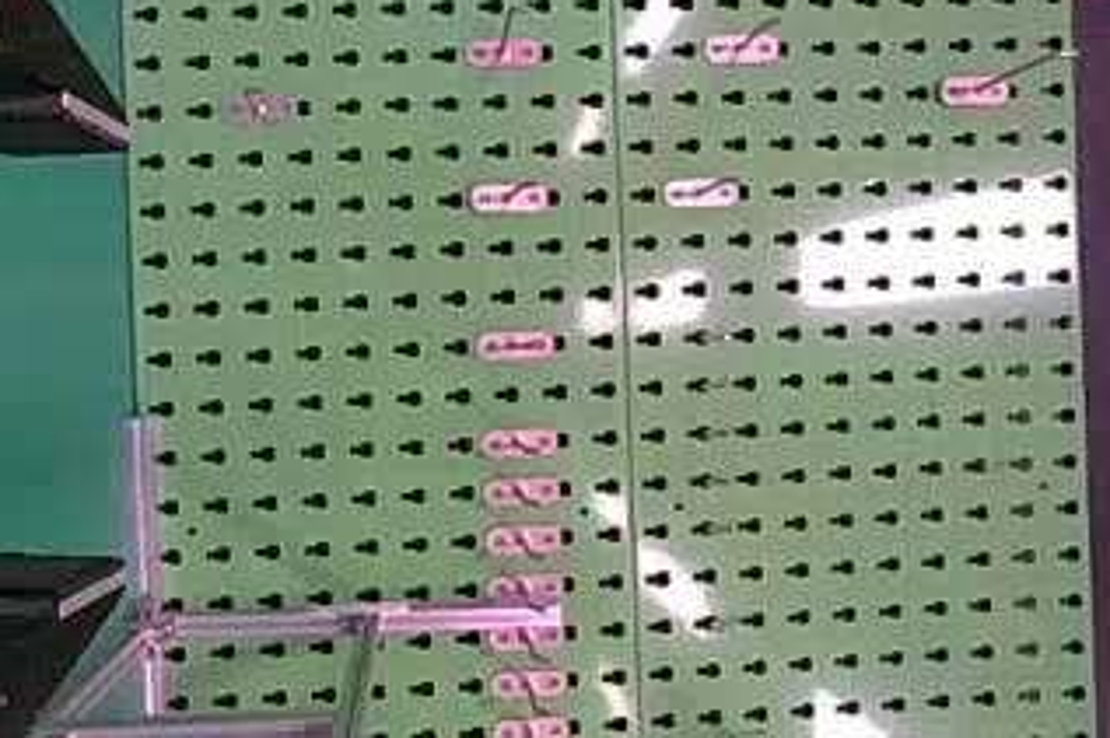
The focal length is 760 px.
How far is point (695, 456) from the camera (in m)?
0.785
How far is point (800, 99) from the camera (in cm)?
78.9
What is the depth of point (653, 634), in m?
0.783
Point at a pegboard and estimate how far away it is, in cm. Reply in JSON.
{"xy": [435, 274], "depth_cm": 77.1}
